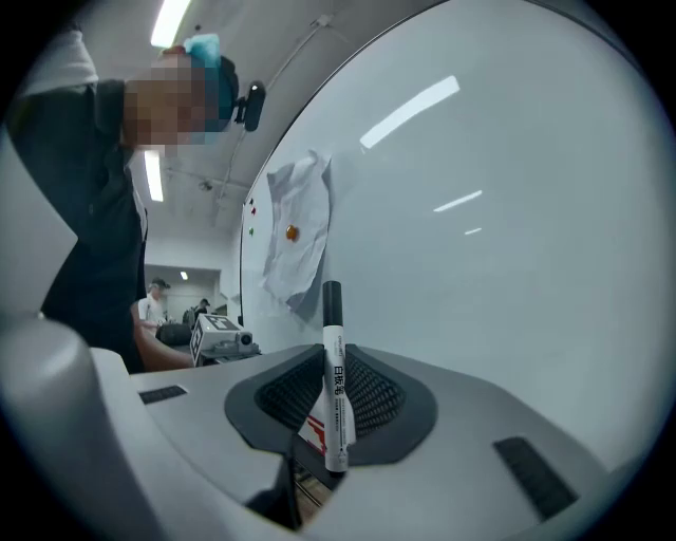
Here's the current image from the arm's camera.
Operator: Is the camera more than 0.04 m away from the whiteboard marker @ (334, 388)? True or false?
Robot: true
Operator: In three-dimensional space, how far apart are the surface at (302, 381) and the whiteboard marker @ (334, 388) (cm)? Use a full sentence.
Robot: Going straight from the surface at (302, 381) to the whiteboard marker @ (334, 388) covers 3.2 cm.
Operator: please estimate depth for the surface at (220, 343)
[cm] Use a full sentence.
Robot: The depth of the surface at (220, 343) is 19.6 cm.
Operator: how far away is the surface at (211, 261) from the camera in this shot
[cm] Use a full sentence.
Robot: Along the camera's viewing axis, the surface at (211, 261) is 320.2 cm out.
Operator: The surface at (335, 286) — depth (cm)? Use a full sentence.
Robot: Along the camera's viewing axis, the surface at (335, 286) is 11.6 cm out.
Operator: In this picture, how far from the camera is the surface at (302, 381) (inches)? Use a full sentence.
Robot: The distance between the lens and the surface at (302, 381) is 3.1 in.
